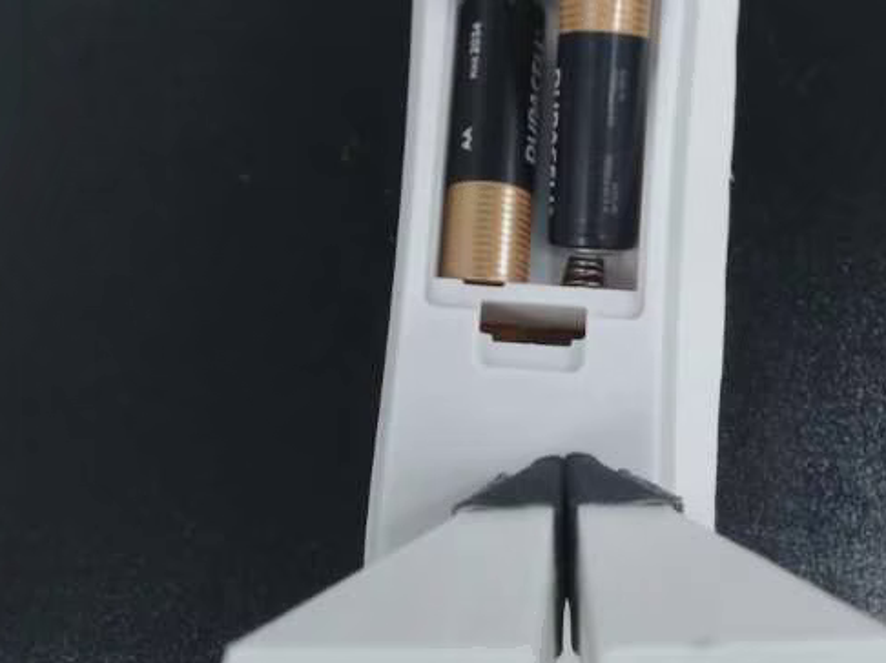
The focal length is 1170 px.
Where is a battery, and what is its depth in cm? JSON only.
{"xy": [494, 128], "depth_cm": 17.5}
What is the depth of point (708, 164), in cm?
18.8
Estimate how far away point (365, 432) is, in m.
0.192
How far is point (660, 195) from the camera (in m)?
0.177
